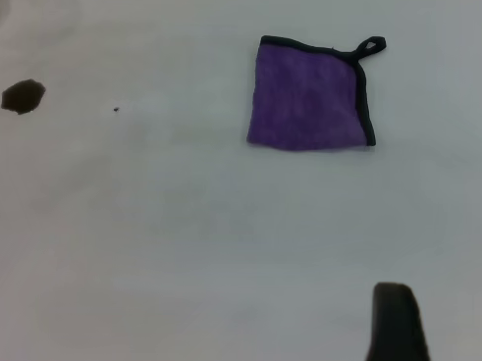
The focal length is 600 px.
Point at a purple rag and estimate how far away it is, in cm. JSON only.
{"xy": [310, 102], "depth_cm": 55.9}
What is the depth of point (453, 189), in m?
0.525
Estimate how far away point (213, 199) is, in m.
0.519
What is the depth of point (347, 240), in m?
0.501
